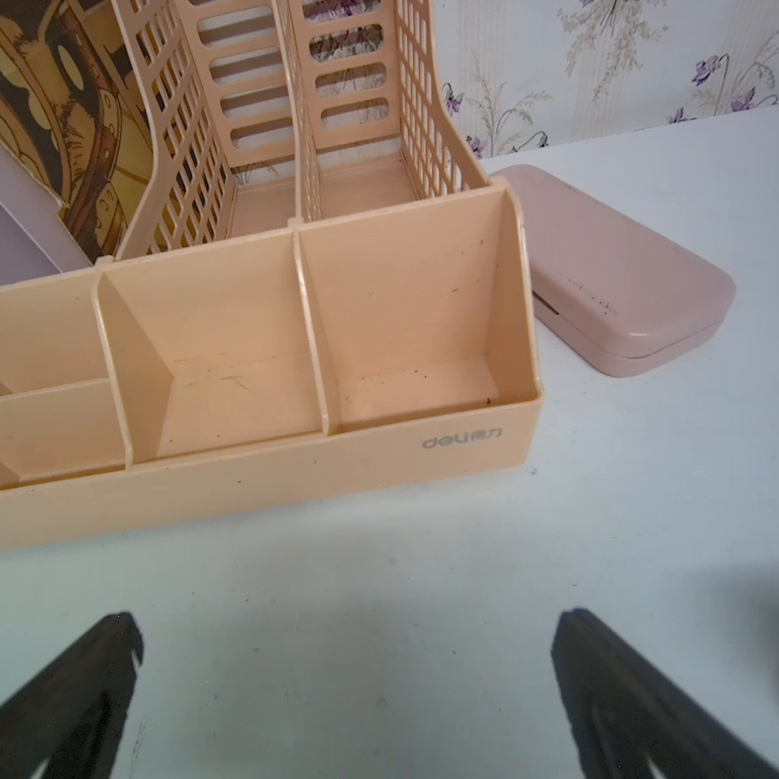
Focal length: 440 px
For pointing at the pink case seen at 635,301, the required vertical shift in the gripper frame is up.
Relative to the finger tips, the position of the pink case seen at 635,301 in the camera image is higher.
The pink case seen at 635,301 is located 19.7 cm from the end effector's fingertips.
